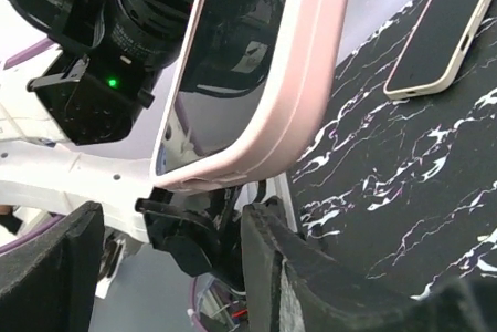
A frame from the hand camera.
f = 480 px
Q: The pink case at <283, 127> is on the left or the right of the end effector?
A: right
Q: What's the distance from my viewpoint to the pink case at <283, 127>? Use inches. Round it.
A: 3 inches
